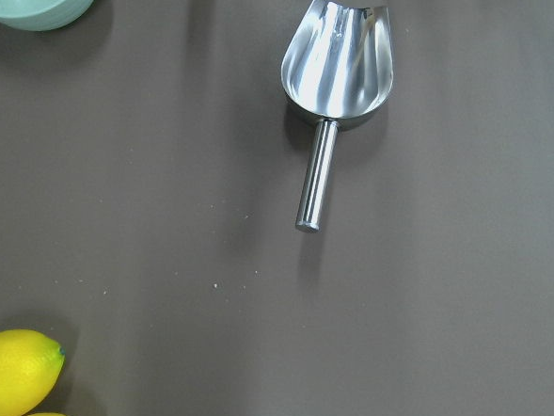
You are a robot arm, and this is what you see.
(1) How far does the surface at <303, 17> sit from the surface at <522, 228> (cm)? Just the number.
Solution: 28.4
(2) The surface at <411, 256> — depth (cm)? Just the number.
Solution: 37.8
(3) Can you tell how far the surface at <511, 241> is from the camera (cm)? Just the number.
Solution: 37.7
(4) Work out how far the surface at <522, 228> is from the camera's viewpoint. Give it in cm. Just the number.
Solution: 37.9
